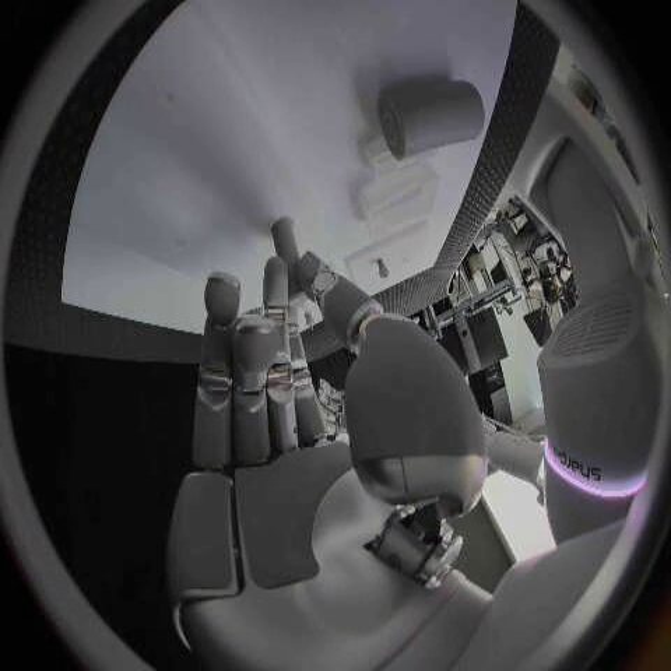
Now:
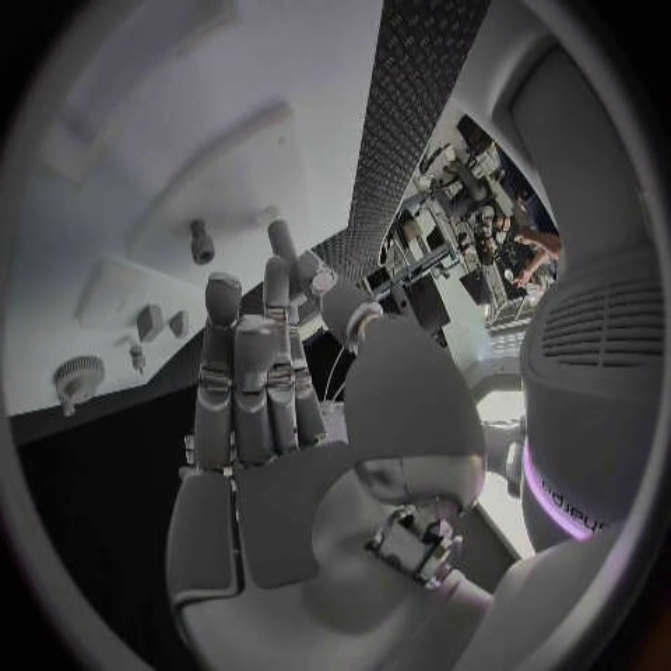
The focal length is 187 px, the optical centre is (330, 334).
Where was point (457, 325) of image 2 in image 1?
[515, 361]
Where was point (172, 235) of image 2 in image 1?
[366, 260]
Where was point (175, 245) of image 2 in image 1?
[363, 265]
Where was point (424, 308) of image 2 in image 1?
[482, 339]
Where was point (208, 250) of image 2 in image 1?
[386, 273]
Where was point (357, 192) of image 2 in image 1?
[442, 248]
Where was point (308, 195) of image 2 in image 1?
[420, 251]
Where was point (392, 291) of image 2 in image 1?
[454, 320]
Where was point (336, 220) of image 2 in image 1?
[428, 262]
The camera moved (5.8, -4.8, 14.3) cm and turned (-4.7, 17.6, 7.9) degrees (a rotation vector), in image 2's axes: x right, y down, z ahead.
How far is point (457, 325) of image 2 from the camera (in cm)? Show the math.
Same point in image 1: (515, 361)
Lens distortion: too large to triangulate
Depth ≈ 269.7 cm
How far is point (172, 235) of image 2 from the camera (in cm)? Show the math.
Same point in image 1: (366, 260)
Lens distortion: too large to triangulate
Depth ≈ 8.2 cm
